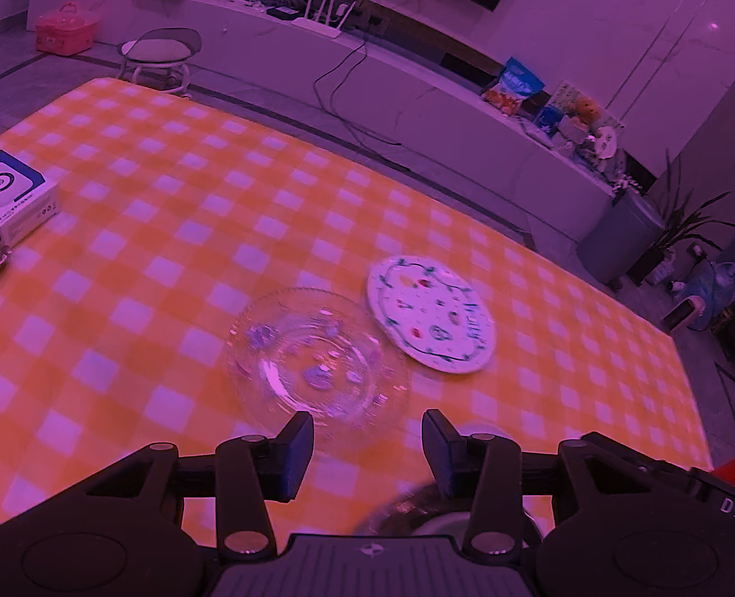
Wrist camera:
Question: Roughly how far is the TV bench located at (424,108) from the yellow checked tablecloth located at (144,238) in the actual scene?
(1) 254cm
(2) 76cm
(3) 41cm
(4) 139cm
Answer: 4

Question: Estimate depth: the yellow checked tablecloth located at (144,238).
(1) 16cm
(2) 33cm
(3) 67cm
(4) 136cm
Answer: 2

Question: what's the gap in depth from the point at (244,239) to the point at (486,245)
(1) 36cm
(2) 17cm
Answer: 2

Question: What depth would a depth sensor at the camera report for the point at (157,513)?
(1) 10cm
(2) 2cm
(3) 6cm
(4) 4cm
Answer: 3

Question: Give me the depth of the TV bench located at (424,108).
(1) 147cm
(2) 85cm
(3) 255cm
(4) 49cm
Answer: 1

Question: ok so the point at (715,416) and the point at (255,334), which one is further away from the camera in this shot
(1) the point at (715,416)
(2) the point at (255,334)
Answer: 1

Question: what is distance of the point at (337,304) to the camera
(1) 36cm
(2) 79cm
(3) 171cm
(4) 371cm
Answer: 1

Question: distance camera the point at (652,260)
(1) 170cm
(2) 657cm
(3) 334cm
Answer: 1

